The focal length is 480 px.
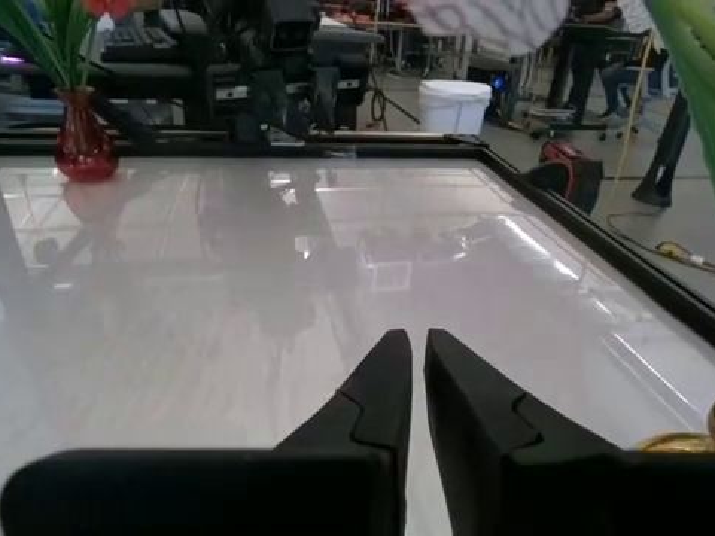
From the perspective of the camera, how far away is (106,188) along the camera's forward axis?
22.17 inches

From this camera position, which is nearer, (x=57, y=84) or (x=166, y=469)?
(x=166, y=469)

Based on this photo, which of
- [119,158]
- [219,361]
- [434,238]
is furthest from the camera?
[119,158]

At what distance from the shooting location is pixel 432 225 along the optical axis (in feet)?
1.756

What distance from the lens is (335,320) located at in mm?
366

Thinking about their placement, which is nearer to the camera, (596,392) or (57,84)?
(596,392)

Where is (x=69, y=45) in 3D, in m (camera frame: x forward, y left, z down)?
(0.518, 0.307, -0.237)

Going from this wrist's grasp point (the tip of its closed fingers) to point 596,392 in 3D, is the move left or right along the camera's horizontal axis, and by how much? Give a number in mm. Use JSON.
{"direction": "right", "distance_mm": 142}

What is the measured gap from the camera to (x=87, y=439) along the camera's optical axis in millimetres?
255

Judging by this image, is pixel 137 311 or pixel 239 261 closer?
pixel 137 311

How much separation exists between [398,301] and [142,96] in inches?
20.77

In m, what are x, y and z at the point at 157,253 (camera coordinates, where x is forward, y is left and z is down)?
(0.438, 0.181, -0.013)

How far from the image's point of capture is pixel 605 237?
502 mm

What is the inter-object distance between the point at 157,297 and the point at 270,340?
10.7 cm

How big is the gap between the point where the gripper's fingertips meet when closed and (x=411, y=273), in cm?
33.0

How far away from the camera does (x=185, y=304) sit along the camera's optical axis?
0.373 m

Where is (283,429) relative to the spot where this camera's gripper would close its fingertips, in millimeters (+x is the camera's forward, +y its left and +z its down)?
(160, 55, 71)

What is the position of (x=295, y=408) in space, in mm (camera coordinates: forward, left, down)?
(282, 36, 83)

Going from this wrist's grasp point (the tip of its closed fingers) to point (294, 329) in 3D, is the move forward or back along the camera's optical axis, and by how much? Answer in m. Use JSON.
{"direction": "forward", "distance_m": 0.243}

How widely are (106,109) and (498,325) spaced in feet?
1.893

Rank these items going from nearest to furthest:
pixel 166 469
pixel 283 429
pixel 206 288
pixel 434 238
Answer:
pixel 166 469
pixel 283 429
pixel 206 288
pixel 434 238

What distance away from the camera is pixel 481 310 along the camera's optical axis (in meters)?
0.389

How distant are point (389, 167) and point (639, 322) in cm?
42.3

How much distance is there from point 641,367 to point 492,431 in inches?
12.98

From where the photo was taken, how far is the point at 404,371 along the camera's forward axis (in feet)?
0.271

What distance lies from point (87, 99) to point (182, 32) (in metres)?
0.177

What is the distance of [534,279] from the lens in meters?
0.441
